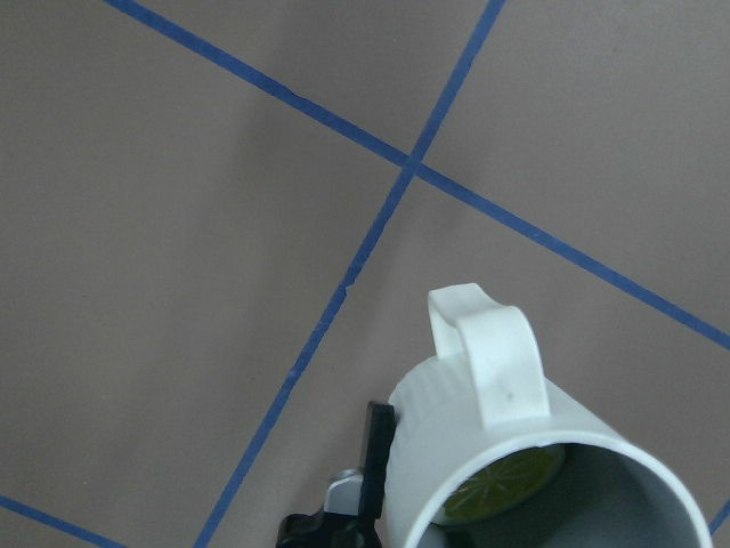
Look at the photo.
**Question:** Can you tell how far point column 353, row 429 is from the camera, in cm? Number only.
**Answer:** 42.9

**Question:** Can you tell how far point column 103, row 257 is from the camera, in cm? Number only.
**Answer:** 39.0

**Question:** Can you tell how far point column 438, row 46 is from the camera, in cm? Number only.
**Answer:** 36.5

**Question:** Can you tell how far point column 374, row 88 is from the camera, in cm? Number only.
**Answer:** 37.0

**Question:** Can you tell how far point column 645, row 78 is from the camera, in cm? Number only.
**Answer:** 37.5

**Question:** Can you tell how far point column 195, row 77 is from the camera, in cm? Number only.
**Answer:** 36.4

